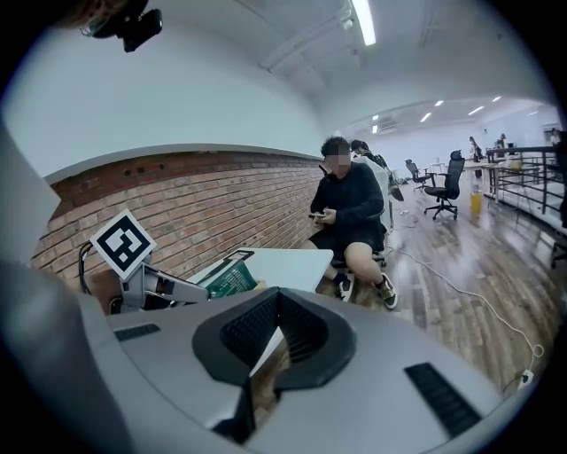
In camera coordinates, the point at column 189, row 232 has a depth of 0.67 metres.
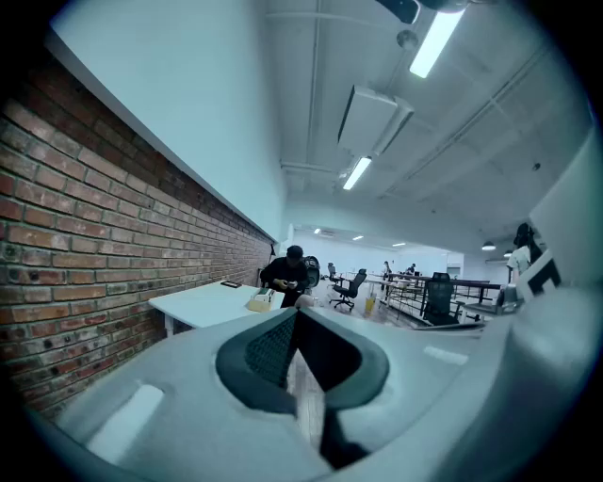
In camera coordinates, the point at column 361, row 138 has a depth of 1.63 metres.
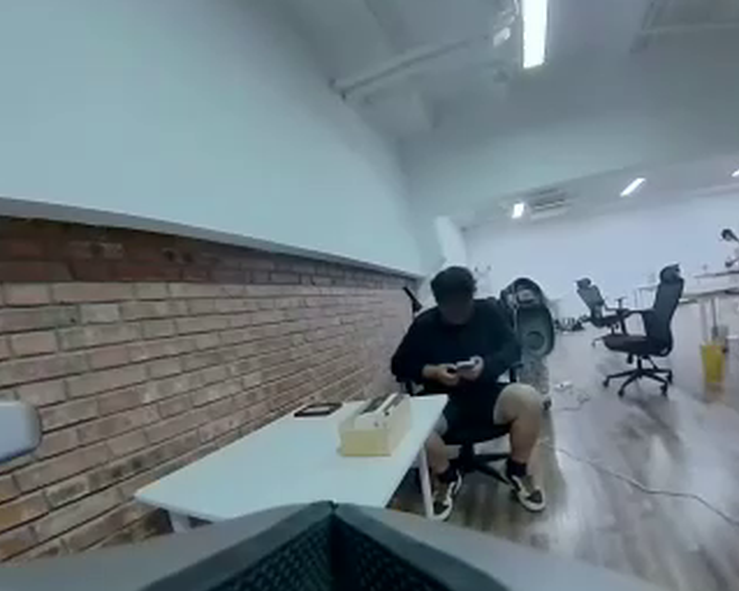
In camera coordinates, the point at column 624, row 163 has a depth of 3.21 metres.
